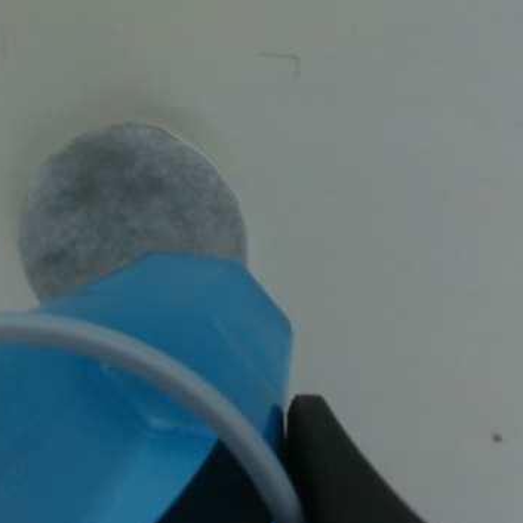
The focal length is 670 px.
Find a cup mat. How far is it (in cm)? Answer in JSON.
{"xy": [131, 208], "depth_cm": 24.5}
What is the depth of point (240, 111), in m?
0.243
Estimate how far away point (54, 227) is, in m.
0.247
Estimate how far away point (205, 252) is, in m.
0.247
